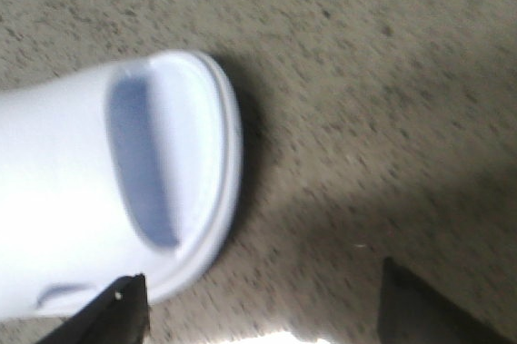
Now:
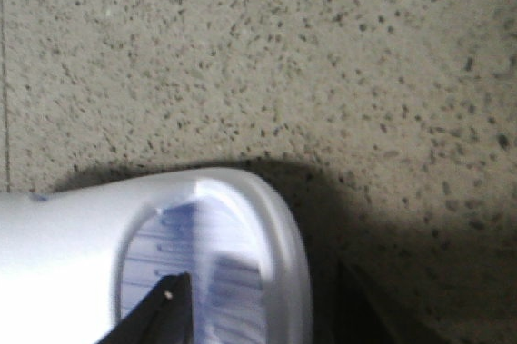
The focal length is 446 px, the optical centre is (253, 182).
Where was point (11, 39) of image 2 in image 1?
out of view
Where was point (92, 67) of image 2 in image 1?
[36, 25]
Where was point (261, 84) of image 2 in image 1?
[180, 11]
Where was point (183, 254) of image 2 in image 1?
[145, 107]
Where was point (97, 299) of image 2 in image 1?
[93, 125]
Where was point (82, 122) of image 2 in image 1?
[30, 67]
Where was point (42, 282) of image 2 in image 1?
[46, 124]
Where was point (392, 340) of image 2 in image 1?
on the gripper
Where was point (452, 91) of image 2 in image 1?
out of view
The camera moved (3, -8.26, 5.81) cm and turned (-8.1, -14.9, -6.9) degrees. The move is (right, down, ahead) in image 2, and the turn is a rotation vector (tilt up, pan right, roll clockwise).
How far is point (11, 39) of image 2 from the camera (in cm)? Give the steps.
In image 1: out of view, so can't triangulate
Depth ~ 23.1 cm
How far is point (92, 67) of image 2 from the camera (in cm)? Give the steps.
In image 1: (36, 25)
Lens distortion: small
With the camera's turn undone = (36, 25) rotated by (8.1, 14.9, 6.9) degrees = (180, -52)
Parallax in y = -52 - 67 = -119 px
Pixels from centre = -52 - 182 = -234 px
Depth = (focal length * move down - pixels from centre * move ahead) / parallax = (446 * (-8.26) - (-234) * 5.81) / (-119) = (-3683.96 - (-1359.54)) / (-119) = -2324.42 / (-119) = 19.5 cm
